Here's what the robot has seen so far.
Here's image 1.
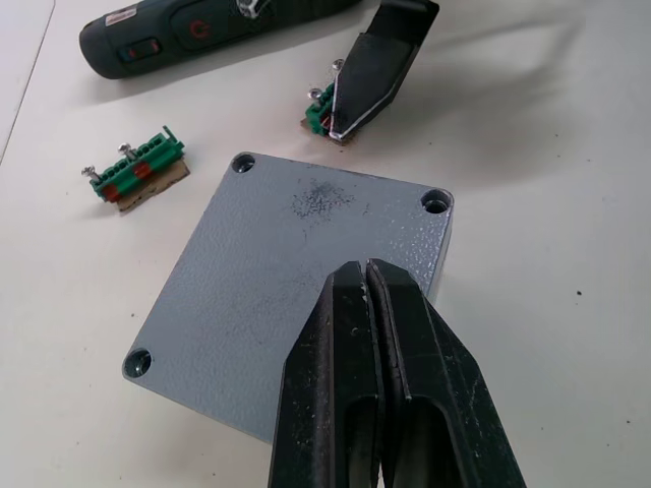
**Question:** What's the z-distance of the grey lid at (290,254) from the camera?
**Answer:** 11.4 cm

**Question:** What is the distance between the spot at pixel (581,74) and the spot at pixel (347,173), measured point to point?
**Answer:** 14.4 cm

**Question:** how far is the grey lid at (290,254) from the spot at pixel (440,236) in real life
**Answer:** 4.2 cm

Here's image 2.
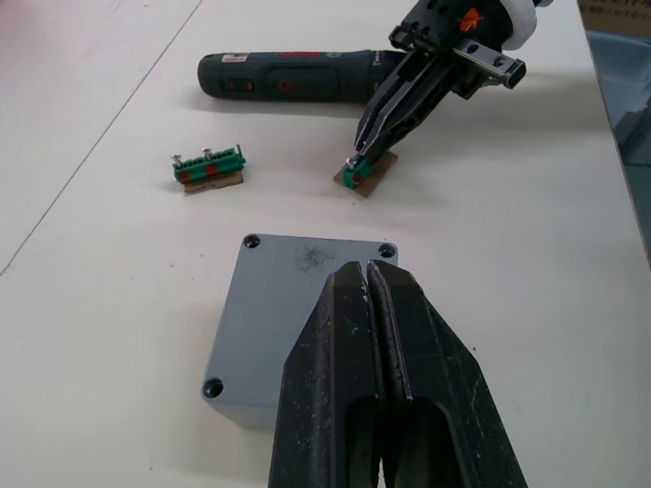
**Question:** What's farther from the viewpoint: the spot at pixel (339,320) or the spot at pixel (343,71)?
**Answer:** the spot at pixel (343,71)

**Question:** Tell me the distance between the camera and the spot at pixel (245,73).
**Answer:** 30.4 cm

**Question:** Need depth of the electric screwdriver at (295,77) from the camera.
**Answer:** 30.0 cm

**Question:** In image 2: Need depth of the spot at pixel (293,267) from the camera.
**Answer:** 17.5 cm

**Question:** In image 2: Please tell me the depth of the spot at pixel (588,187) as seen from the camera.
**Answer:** 26.1 cm

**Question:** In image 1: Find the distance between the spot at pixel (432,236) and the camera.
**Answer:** 10.9 cm

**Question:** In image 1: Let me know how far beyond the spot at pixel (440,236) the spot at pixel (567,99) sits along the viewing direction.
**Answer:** 7.6 cm

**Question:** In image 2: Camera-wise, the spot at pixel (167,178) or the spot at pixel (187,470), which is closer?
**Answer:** the spot at pixel (187,470)

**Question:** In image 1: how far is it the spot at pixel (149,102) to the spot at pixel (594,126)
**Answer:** 24.4 cm

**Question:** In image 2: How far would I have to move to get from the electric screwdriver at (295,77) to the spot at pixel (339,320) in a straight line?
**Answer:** 27.1 cm

